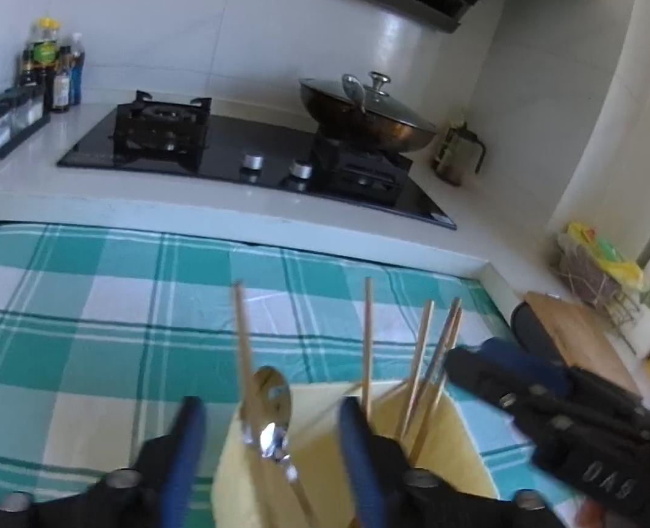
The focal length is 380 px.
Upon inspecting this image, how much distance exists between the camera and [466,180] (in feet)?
3.551

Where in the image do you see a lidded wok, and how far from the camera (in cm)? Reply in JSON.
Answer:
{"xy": [370, 118], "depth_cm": 65.8}

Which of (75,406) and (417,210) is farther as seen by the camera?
(417,210)

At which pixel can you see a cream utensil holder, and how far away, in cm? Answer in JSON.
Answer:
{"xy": [452, 453], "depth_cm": 23.0}

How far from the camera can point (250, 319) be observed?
427 millimetres

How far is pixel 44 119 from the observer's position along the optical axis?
2.014 ft

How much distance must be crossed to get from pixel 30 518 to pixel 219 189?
1.770 feet

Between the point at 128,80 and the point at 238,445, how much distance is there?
99.0 cm

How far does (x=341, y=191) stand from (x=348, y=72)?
506 mm

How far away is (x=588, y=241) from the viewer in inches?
29.02

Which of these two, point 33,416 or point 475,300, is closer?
point 33,416

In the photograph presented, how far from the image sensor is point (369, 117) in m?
0.656

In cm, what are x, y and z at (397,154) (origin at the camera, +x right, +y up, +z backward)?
(16.5, 24.3, -80.4)

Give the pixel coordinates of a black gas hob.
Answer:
[248,152]

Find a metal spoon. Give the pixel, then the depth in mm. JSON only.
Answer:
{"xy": [272, 402], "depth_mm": 193}

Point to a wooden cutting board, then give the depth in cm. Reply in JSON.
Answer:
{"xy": [577, 328], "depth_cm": 55.5}

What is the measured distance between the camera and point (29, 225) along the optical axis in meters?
0.417

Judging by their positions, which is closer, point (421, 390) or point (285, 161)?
point (421, 390)

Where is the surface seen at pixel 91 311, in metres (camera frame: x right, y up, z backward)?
(-0.254, -0.047, -0.353)

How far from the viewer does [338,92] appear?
0.674 m

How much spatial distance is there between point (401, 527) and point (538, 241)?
90.7 cm

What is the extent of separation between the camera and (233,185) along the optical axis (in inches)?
22.75

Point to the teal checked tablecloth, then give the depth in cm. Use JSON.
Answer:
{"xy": [47, 371], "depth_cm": 27.4}
